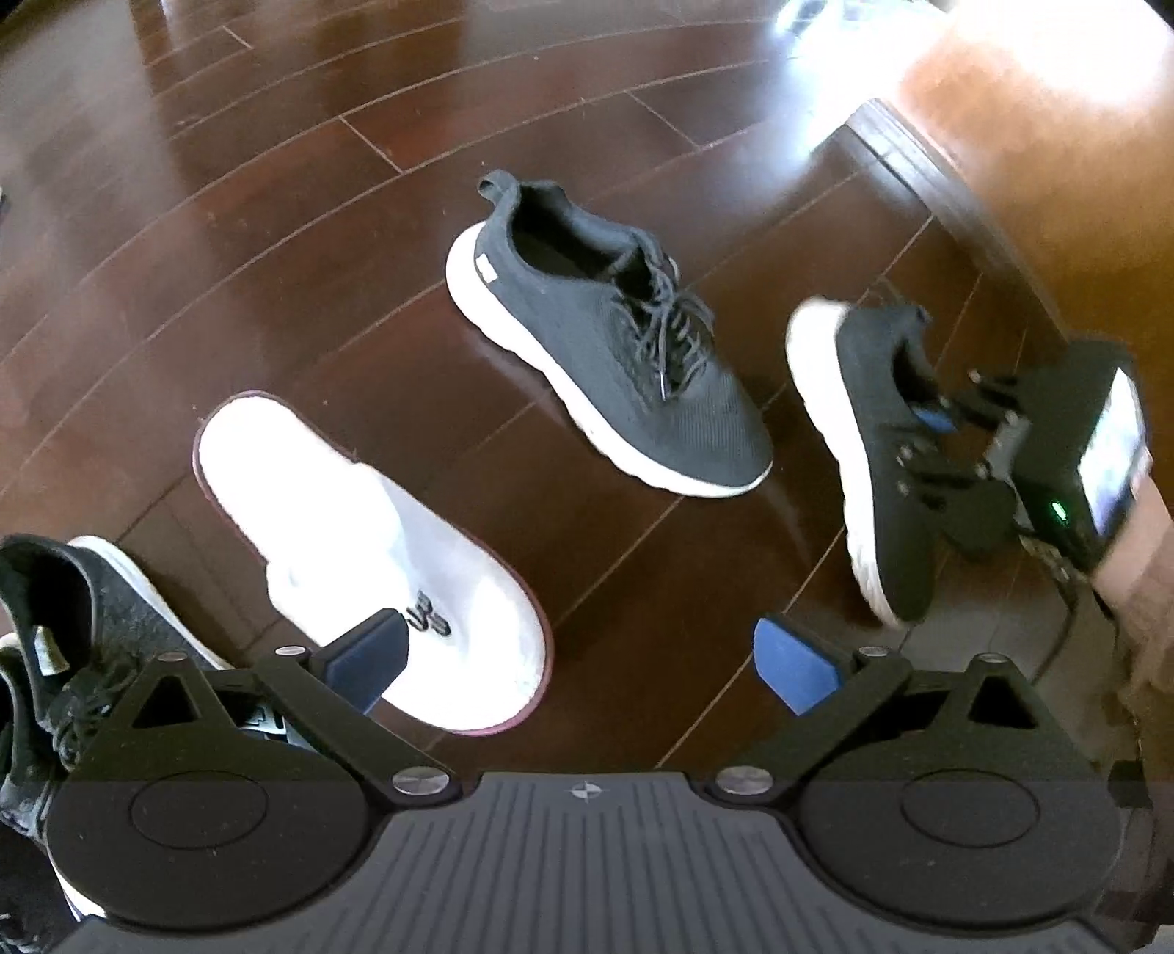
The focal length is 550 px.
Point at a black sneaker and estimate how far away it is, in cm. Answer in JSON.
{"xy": [577, 293], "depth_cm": 32.4}
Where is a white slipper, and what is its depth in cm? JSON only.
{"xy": [344, 541], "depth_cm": 29.8}
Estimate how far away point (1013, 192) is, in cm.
54.9
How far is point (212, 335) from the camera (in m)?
0.329
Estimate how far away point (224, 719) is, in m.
0.064
